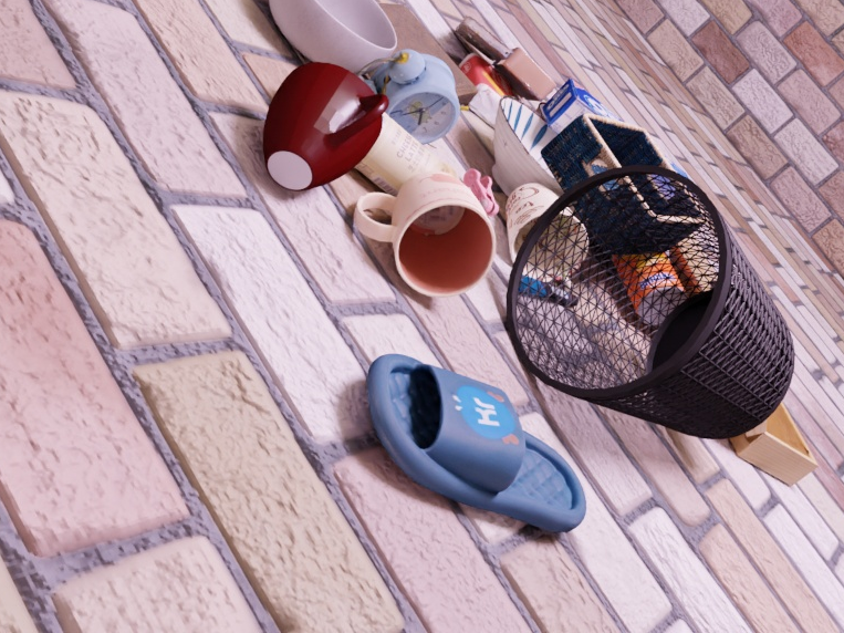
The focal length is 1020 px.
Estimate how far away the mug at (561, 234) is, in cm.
108.1
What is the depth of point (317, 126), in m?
0.742
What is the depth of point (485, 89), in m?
1.317
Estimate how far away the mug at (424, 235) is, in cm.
84.9
